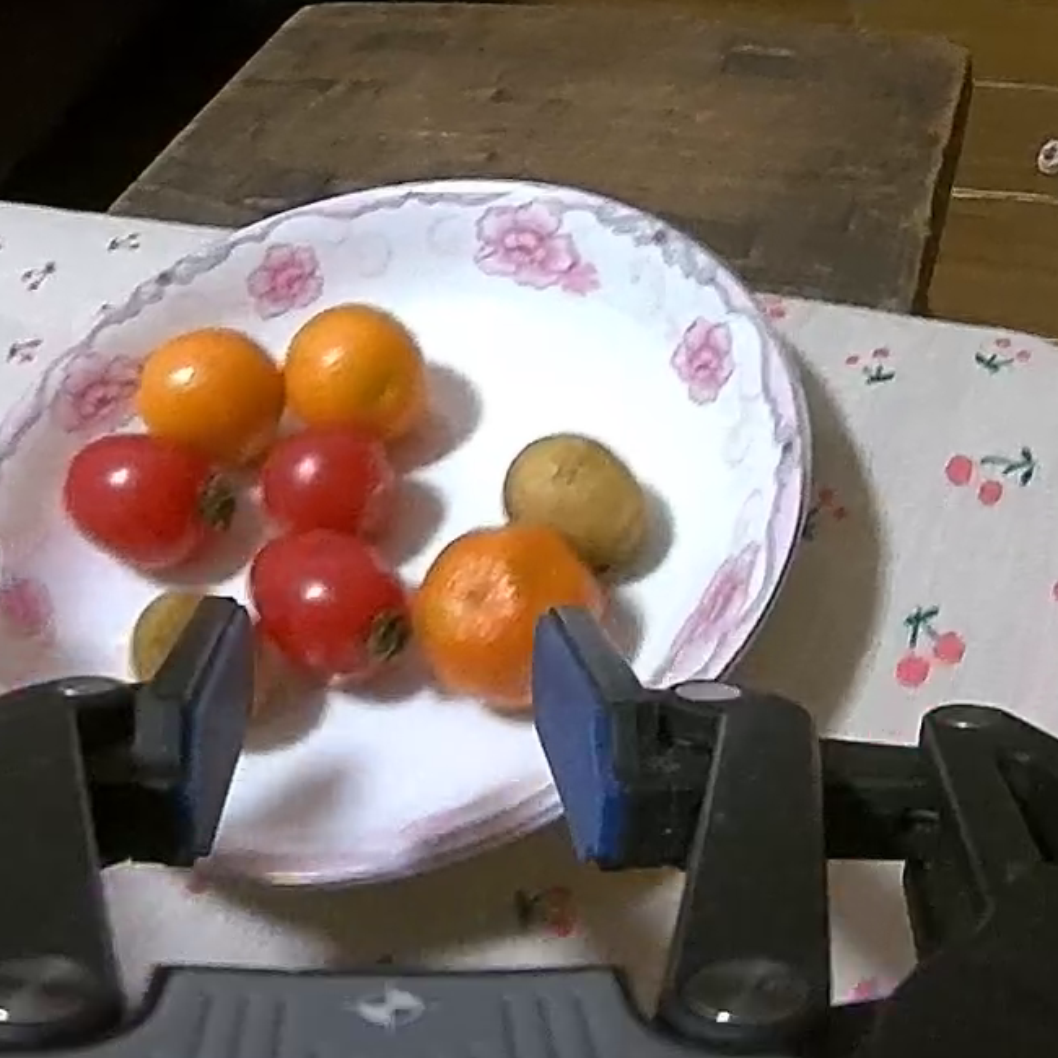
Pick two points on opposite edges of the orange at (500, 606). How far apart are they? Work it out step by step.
True span ≈ 3.5 cm
Opposite edges: (443, 684), (556, 532)
Span in pixels = √((556 − 443)² + (684 − 532)²) = 189 px
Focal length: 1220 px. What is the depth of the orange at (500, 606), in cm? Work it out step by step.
Depth = focal length × true span / span in pixels = 1220 × 3.5 / 189 = 22.6 cm
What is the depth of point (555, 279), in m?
0.294
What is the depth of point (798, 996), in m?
0.056
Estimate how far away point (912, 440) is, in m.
0.247
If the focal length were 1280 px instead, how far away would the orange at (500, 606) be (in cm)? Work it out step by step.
Depth = focal length × true span / span in pixels = 1280 × 3.5 / 189 = 23.7 cm
